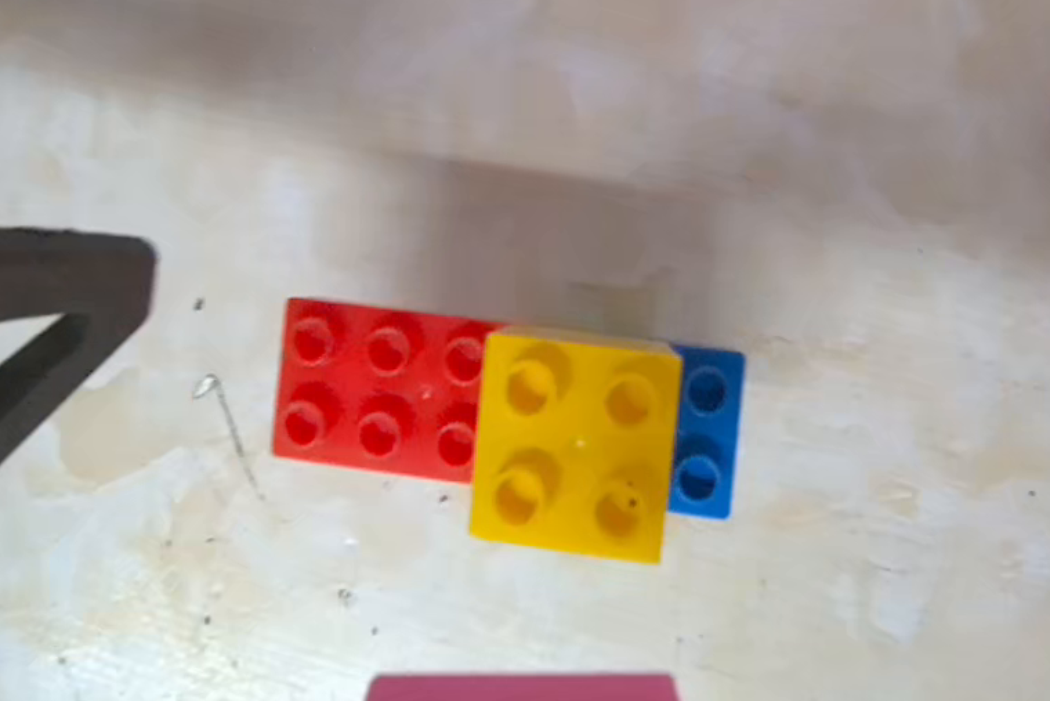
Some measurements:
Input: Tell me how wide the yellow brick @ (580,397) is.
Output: roughly 3.5 cm
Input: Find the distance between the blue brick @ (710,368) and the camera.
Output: roughly 18.8 cm
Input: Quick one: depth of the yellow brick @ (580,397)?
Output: roughly 16.7 cm
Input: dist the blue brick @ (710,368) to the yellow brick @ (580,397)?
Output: roughly 3.5 cm
